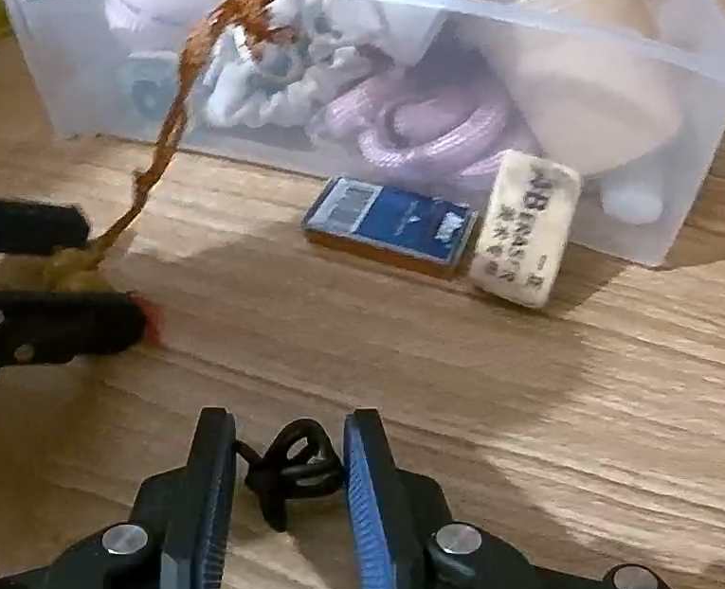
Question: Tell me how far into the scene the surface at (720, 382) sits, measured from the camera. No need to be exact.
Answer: 6 in

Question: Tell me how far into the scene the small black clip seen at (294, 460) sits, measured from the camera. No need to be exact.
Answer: 5 in

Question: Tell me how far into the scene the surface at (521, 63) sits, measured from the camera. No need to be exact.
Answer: 6 in

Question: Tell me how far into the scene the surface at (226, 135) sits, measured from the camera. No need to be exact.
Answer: 8 in

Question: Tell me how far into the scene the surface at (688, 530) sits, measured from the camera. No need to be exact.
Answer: 5 in

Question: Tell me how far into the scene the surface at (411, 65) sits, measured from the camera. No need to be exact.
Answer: 6 in

